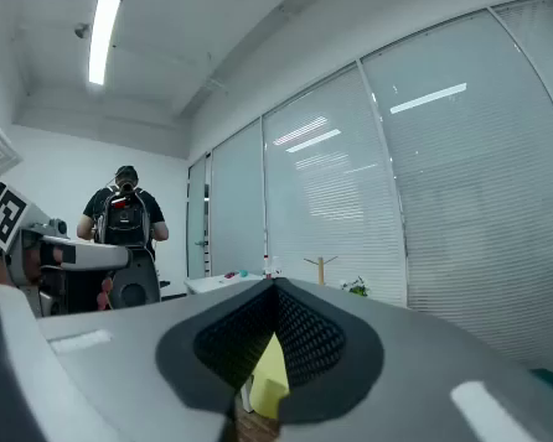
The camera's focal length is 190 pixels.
Question: From where this photo was taken, how far away is the surface at x=300, y=276? [cm] Number only.
Answer: 147

Question: What depth does the camera see the surface at x=335, y=126 at? [cm] Number only.
Answer: 122

Question: Of the two, the surface at x=246, y=115 and the surface at x=284, y=71, which one is farther back?
Answer: surface at x=246, y=115

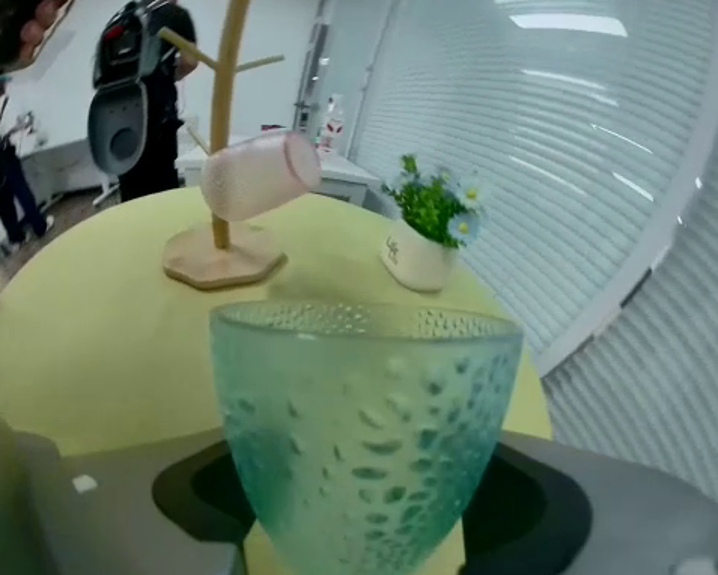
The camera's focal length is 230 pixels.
Question: From where this photo was taken, how far away is the surface at x=498, y=297? [cm] Number only.
Answer: 43

Question: What depth does the camera see the surface at x=316, y=216 at? [cm] Number only.
Answer: 47

Question: Of the two, the surface at x=497, y=166 and the surface at x=476, y=390, which one is farther back?
Answer: surface at x=497, y=166

